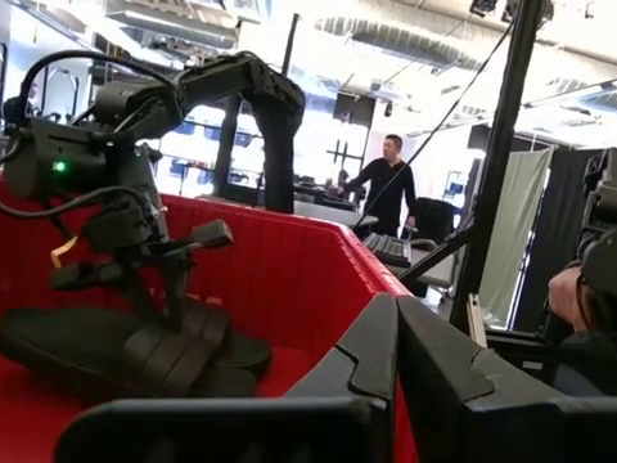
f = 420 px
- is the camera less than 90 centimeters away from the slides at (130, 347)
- Yes.
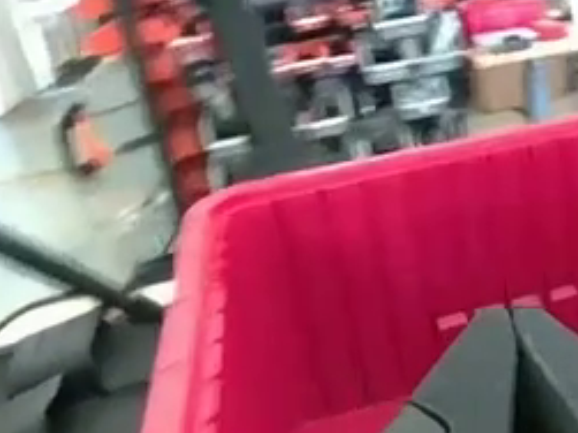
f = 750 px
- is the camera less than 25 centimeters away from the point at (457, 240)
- No.
